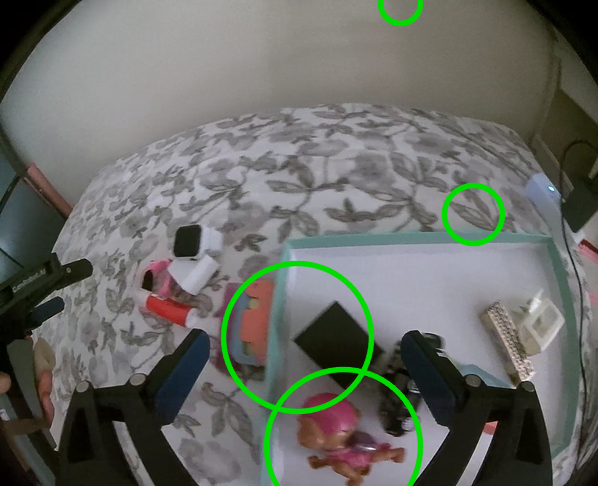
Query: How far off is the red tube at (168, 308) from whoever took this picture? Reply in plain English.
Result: The camera is separated from the red tube at (168, 308) by 185 millimetres.
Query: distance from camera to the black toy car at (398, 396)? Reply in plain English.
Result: From where the picture was taken, the black toy car at (398, 396) is about 110 millimetres away.
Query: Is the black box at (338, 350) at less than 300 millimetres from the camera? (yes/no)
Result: Yes.
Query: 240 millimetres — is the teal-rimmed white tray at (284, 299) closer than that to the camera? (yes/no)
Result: Yes.
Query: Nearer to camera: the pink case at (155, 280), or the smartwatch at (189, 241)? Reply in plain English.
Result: Looking at the pink case at (155, 280) and the smartwatch at (189, 241), the camera sits closer to the smartwatch.
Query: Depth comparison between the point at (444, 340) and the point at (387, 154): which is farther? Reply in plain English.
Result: Out of the point at (444, 340) and the point at (387, 154), the one further from the camera is the point at (387, 154).
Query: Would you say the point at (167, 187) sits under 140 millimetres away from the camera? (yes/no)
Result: No.
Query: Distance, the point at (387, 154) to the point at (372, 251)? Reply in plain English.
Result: Straight-line distance, the point at (387, 154) to the point at (372, 251): 141 millimetres.
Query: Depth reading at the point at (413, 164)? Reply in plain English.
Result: Relative to the camera, the point at (413, 164) sits at a depth of 233 millimetres.
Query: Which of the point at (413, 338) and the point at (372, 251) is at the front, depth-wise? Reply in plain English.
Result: The nearer to the camera, of the point at (413, 338) and the point at (372, 251), is the point at (413, 338).
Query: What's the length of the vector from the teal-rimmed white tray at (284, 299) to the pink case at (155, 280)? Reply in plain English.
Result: The distance from the teal-rimmed white tray at (284, 299) to the pink case at (155, 280) is 175 millimetres.
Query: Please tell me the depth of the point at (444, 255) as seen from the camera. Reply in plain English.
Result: The depth of the point at (444, 255) is 181 millimetres.
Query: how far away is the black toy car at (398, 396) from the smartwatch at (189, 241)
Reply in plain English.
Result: The segment joining the smartwatch at (189, 241) and the black toy car at (398, 396) has a length of 208 millimetres.
